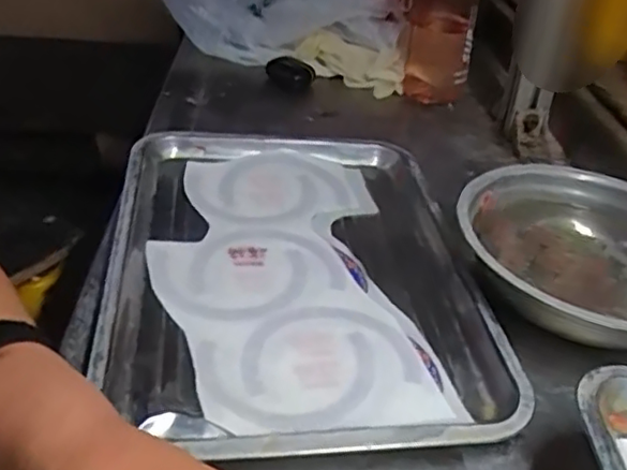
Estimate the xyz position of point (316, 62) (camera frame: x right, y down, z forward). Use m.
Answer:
(0.004, -0.208, 0.794)

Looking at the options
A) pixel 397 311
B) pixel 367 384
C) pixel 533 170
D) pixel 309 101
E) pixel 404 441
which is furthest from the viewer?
pixel 309 101

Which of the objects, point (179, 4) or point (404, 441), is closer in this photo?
point (404, 441)

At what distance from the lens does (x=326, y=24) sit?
2.601 feet

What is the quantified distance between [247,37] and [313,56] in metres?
0.09

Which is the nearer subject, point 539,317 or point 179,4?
point 539,317

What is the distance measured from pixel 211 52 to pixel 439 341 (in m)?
0.52

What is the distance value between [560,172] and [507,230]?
8.4 centimetres

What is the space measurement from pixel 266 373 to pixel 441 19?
527 millimetres

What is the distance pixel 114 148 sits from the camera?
1.67 meters

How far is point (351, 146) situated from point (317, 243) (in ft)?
0.48

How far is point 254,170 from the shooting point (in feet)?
1.97

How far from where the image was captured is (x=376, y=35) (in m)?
0.79

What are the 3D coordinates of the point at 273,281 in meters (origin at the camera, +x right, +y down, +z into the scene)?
(-0.028, 0.033, 0.482)

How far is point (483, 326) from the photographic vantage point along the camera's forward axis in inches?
17.46

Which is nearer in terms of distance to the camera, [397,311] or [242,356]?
[242,356]

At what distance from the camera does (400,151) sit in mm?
625

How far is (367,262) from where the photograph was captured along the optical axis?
0.51 m

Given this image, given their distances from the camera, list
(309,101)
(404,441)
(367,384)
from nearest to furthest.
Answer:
(404,441)
(367,384)
(309,101)

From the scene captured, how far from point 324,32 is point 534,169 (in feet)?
1.10

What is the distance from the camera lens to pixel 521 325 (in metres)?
0.46

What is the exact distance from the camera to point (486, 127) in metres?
0.75

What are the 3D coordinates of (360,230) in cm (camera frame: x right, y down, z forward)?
(3.9, -0.4, 54.4)
